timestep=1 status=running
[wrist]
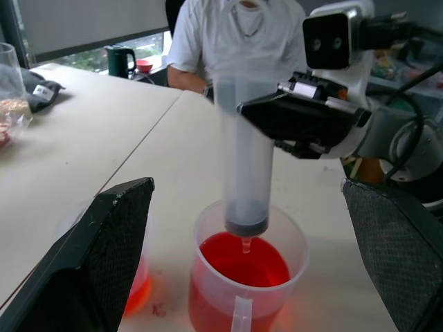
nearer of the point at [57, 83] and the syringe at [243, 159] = syringe at [243, 159]
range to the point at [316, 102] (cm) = 16.7
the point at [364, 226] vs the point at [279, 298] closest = point at [364, 226]
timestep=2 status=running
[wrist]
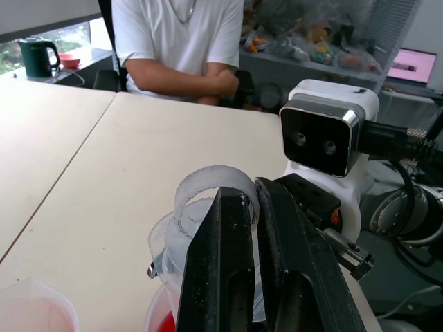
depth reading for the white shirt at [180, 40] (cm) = 85.3
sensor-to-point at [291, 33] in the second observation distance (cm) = 148.6
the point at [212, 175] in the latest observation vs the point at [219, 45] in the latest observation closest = point at [212, 175] in the latest observation
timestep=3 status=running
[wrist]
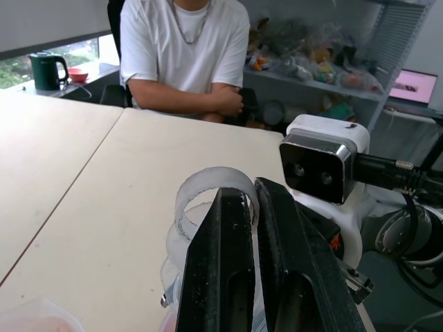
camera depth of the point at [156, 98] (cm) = 83.6
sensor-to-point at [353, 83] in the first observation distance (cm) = 20.3
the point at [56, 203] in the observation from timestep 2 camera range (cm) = 33.5
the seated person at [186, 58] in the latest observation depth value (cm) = 86.0
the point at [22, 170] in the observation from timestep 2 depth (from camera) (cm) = 36.7
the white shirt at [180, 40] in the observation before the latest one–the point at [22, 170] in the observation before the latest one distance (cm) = 64.6
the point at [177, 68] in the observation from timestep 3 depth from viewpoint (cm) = 86.5
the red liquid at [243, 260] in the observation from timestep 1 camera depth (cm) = 25.5
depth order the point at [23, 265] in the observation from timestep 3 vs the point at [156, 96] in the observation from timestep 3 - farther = point at [156, 96] in the observation from timestep 3
